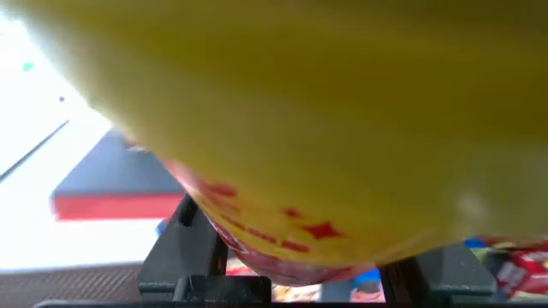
<question>Depth ordering question: pixel <140, 207> in front of pixel <199, 263> relative to the camera? Write 1 for yes and 0 for no.</question>
<answer>0</answer>
<question>What's the camera depth reading for pixel <89, 176>? Answer in inches.</question>
<answer>17.6 inches</answer>
<question>How far does the camera sit from pixel <146, 182>? Answer in inches.</question>
<answer>17.2 inches</answer>
<question>Tell me how far into the scene pixel <149, 158> sits, measured from the camera. Answer in inches.</question>
<answer>19.5 inches</answer>
<question>Let me know the depth of pixel <69, 187>. Answer in inches.</question>
<answer>17.0 inches</answer>
<question>depth from camera for pixel <161, 208>
Answer in inches.</question>
<answer>17.1 inches</answer>
<question>Pixel <146, 182> is how far from pixel <69, 187>? Answer in inches.</question>
<answer>4.7 inches</answer>
